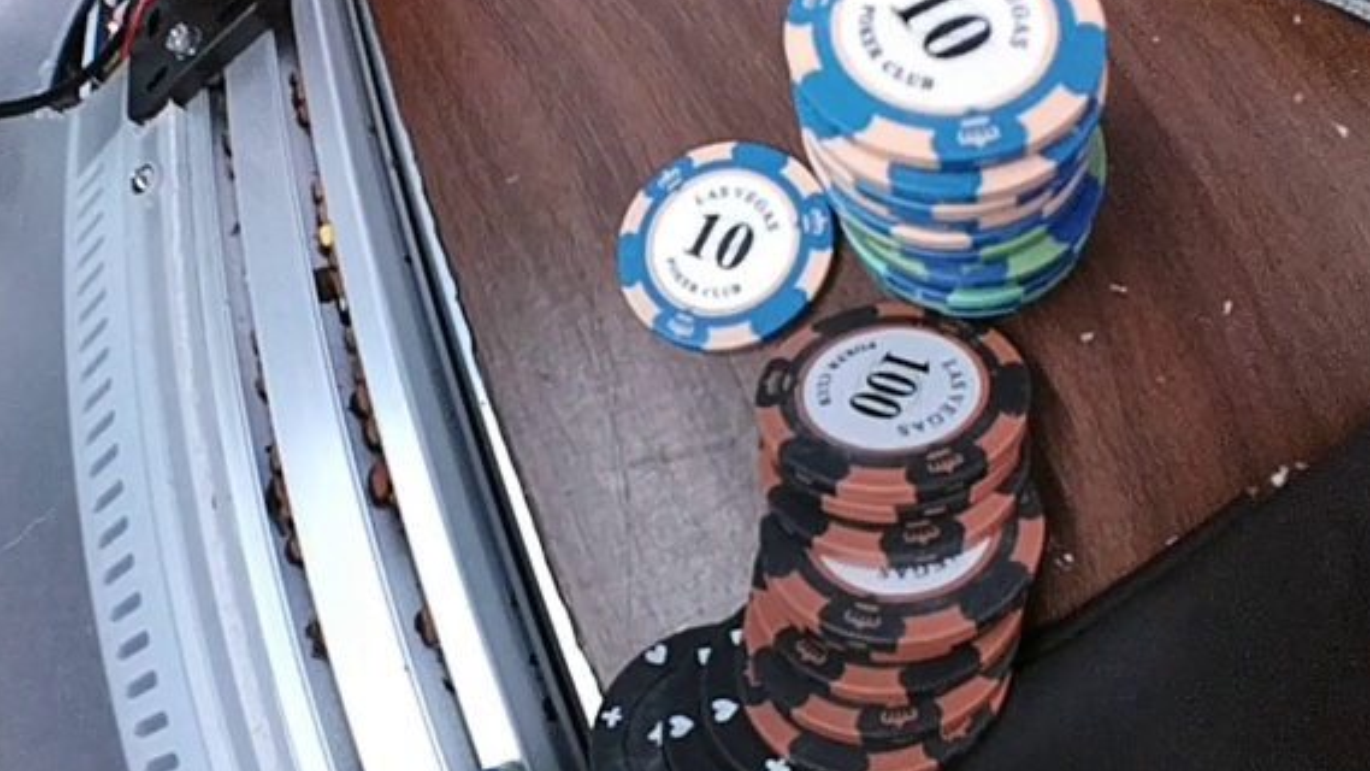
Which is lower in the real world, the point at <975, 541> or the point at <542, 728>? the point at <542, 728>
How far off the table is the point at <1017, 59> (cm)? roughly 4.8 cm
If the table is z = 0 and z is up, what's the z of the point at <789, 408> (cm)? roughly 2.0 cm
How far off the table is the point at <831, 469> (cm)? roughly 2.6 cm
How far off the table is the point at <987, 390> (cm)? roughly 1.7 cm
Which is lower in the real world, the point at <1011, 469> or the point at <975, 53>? the point at <1011, 469>
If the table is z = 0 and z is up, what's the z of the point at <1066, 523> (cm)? roughly 0.0 cm
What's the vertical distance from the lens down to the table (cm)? roughly 13.0 cm
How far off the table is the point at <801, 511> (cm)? roughly 2.2 cm
